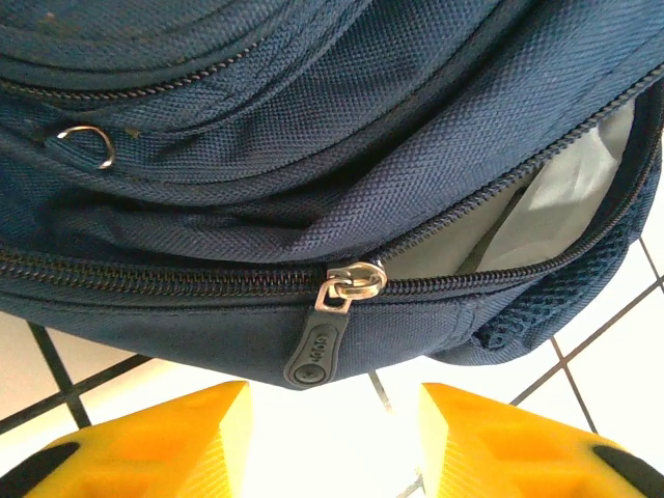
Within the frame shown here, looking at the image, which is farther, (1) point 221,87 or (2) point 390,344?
(2) point 390,344

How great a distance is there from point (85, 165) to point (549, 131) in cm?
9.3

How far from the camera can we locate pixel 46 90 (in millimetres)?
70

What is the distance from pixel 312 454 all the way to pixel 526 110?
5.54 inches

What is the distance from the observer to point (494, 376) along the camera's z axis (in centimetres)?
19.6

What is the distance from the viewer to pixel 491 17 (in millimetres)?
71

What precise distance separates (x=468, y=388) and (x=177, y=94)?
0.574ft

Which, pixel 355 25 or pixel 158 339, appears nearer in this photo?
pixel 355 25

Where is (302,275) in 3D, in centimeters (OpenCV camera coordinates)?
(-0.6, 0.5, 9.3)

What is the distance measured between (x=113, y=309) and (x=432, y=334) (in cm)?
8.2

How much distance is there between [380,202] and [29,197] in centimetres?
7.6

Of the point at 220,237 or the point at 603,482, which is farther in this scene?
the point at 220,237

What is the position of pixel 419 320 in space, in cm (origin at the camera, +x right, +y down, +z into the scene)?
(2.4, 1.8, 11.0)

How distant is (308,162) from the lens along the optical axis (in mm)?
81

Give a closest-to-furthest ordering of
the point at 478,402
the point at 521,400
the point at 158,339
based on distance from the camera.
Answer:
the point at 478,402
the point at 158,339
the point at 521,400

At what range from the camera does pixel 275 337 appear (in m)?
0.11

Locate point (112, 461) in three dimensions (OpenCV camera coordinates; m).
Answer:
(-0.032, 0.031, 0.061)

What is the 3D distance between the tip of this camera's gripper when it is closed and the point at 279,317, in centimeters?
2.4

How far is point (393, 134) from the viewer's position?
8.1 centimetres

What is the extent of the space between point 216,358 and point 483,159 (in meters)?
0.08

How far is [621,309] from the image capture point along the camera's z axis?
23.6cm

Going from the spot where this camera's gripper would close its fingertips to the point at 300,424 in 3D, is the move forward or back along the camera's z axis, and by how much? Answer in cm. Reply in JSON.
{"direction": "forward", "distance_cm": 6.5}

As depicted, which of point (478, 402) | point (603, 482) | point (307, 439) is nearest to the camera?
point (603, 482)

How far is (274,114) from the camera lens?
7.8cm

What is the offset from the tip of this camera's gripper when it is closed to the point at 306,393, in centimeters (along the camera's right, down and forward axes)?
(-1.1, 2.2, 6.7)

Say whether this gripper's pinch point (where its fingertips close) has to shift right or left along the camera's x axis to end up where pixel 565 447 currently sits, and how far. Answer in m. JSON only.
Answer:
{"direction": "right", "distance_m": 0.036}

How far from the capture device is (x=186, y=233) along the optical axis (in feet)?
0.29
